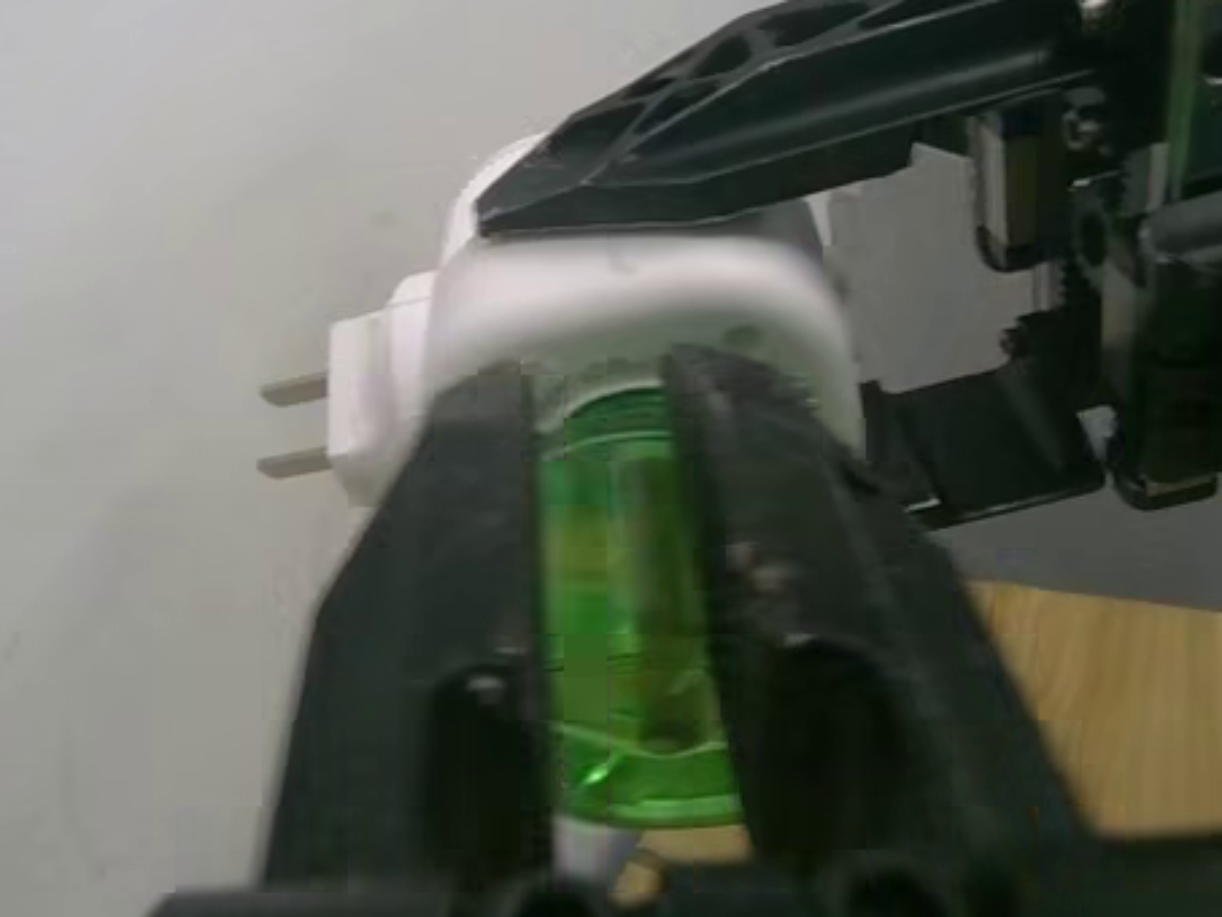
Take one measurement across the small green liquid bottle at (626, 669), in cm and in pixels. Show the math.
True span ≈ 4.5 cm
Edge pixels: (583, 409), (652, 827)
Span in pixels = √((652 - 583)² + (827 - 409)²) = 424 px
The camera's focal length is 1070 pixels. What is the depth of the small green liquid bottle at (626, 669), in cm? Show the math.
Depth = focal length · true span / span in pixels = 1070 · 4.5 / 424 = 11.4 cm
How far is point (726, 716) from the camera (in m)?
0.075
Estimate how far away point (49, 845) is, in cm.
30.9
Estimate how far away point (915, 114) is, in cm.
12.2
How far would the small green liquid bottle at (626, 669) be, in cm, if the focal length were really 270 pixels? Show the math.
Depth = focal length · true span / span in pixels = 270 · 4.5 / 424 = 2.9 cm
